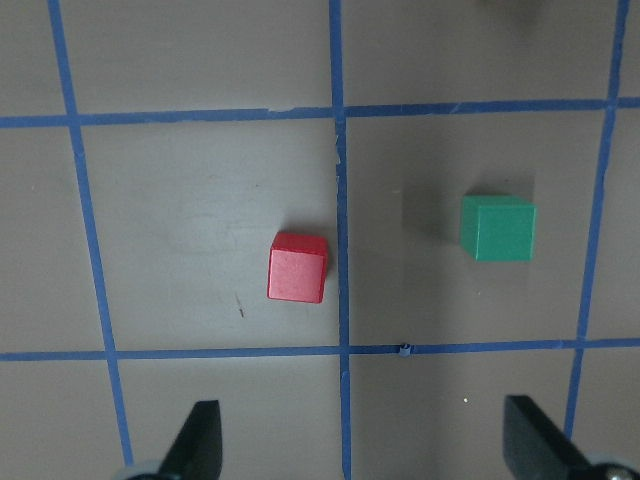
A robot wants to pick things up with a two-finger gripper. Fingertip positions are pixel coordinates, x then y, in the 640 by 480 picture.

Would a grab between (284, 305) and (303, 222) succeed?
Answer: Yes

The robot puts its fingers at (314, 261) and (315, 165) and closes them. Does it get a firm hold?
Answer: No

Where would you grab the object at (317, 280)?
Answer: [[260, 260], [337, 268]]

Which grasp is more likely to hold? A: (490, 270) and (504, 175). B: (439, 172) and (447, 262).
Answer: A

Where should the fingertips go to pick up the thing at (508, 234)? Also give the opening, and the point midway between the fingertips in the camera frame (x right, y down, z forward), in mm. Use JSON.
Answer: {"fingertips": [[451, 204], [534, 244]], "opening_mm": 87, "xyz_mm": [154, -15, 417]}

